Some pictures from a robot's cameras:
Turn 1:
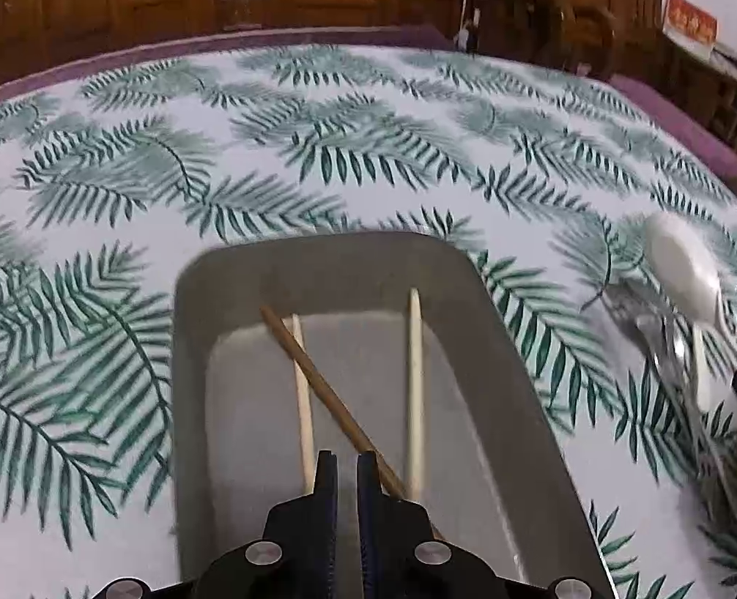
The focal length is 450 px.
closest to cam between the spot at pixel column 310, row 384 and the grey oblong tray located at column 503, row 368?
the grey oblong tray located at column 503, row 368
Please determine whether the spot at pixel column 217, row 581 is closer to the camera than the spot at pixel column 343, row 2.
yes
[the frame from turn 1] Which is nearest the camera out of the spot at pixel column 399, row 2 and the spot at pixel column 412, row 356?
the spot at pixel column 412, row 356
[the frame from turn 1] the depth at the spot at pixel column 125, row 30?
~92.8cm
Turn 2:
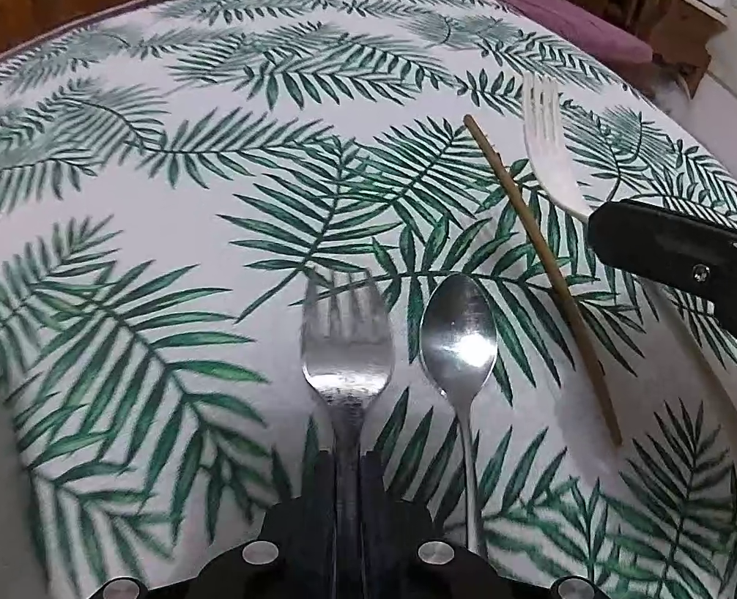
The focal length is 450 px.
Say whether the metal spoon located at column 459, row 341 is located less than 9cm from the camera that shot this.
no
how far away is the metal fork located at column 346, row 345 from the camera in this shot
~14.1cm
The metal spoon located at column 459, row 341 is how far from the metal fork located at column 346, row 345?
~4.4cm
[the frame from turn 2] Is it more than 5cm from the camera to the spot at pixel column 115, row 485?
yes
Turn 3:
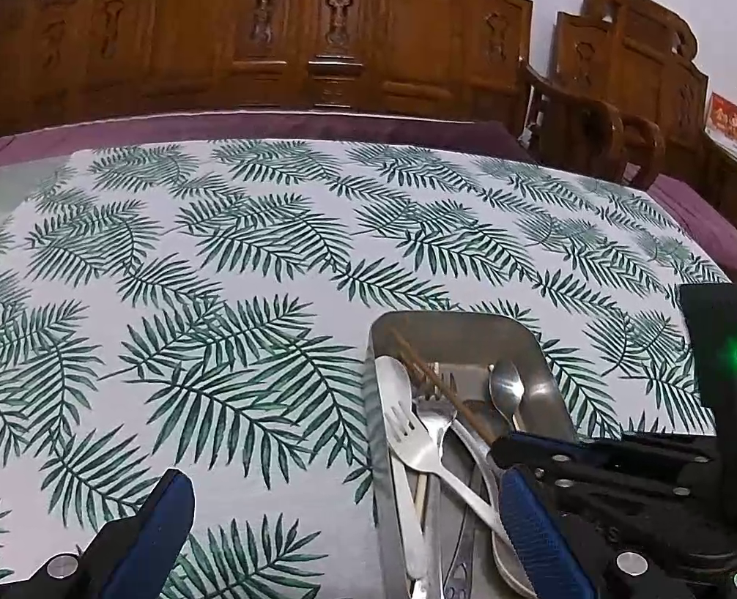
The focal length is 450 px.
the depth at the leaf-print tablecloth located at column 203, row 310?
~37.3cm
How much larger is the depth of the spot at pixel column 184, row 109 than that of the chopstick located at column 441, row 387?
~90.6cm
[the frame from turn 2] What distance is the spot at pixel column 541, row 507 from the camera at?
~13.3cm
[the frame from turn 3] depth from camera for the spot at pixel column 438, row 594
~21.1cm
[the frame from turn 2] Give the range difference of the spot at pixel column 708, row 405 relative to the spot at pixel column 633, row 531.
~3.4cm
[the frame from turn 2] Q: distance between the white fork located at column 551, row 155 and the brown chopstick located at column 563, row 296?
~7.5cm
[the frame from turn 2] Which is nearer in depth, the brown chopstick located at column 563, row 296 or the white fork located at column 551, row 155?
the white fork
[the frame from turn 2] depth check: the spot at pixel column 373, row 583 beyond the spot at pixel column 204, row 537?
no
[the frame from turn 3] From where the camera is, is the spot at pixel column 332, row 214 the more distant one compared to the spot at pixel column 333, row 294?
yes
